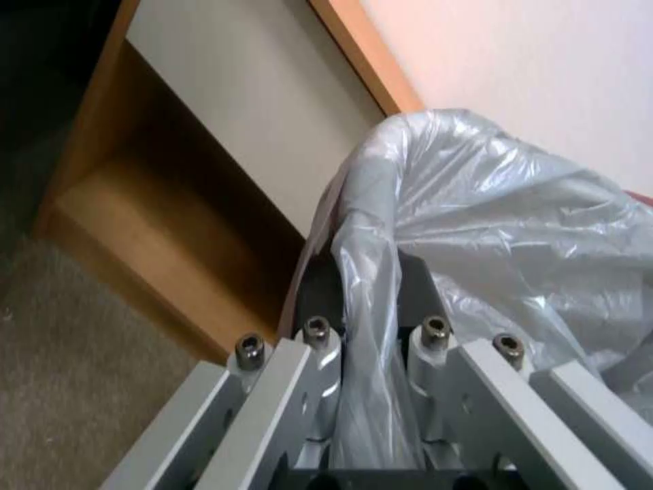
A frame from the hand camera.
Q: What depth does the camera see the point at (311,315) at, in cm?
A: 10
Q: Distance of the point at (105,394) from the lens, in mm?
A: 420
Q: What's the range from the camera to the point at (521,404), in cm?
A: 6
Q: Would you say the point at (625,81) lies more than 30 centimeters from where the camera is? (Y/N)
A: Y
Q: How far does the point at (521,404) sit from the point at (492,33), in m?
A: 0.67
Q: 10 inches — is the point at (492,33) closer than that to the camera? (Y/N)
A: N
